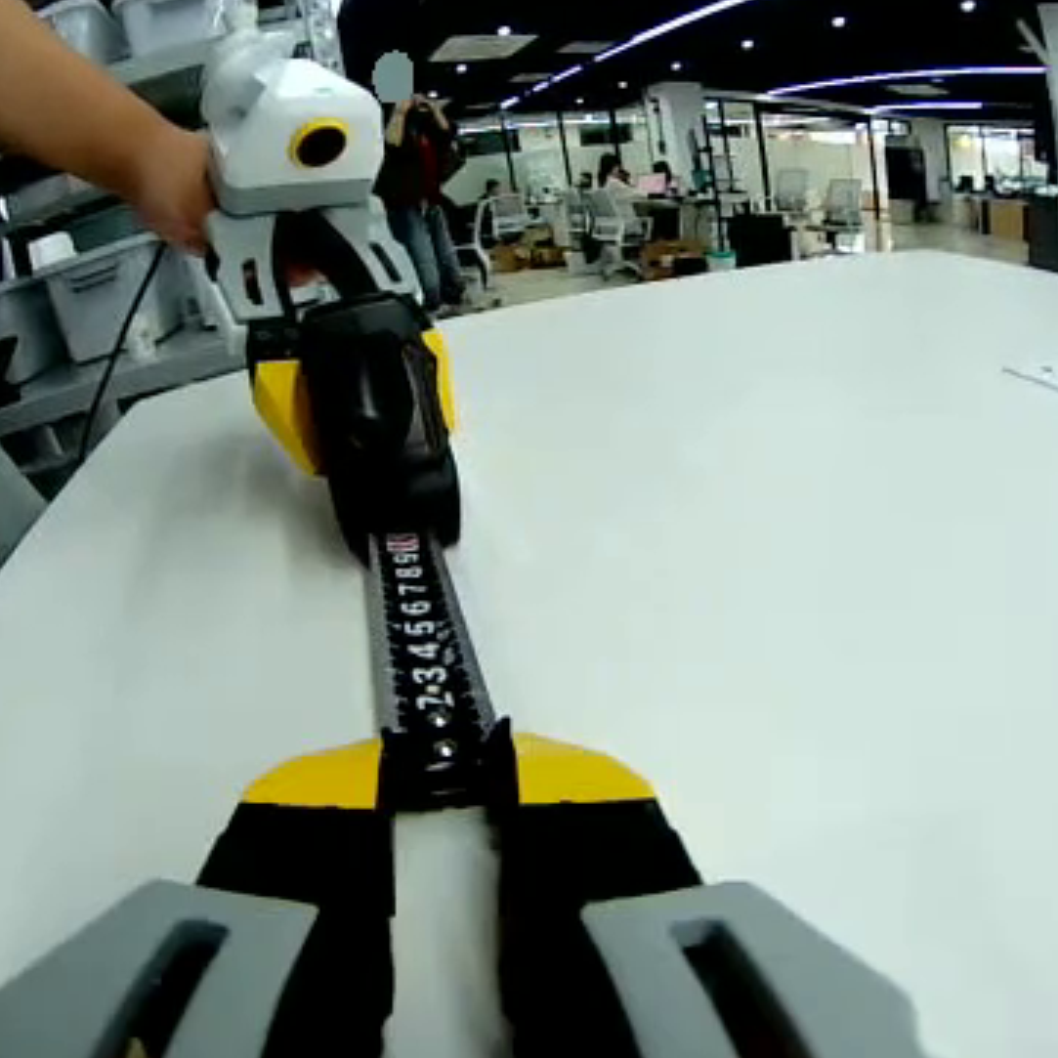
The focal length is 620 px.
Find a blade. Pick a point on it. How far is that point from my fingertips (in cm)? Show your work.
Where the fingertips would meet: at (469, 737), depth ≈ 12.5 cm
Blade: at (432, 693), depth ≈ 13.3 cm
Ahead = object depth - fingertip depth = 13.3 - 12.5 = 0.8 cm
Right of the fingertips ≈ -0.8 cm
Down from the fingertips ≈ -0.8 cm
Distance = √(ahead² + right² + down²) = √(0.8² + (-0.8)² + (-0.8)²) = 1.4 cm
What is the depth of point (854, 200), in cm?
430.4
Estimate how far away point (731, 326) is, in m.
0.436
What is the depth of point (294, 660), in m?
0.169
